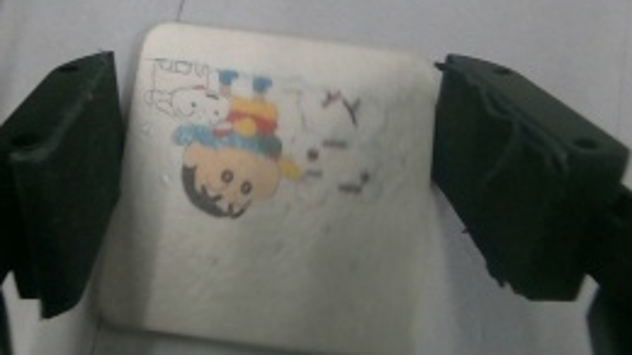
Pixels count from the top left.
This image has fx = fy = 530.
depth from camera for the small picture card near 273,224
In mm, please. 84 millimeters or so.
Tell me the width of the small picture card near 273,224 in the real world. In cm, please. Looks like 5.2 centimeters.
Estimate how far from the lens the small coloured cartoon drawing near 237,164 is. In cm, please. Somewhere near 8.7 centimeters.
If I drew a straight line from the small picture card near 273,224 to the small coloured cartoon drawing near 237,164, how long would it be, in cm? Best guess: 1.1 centimeters.
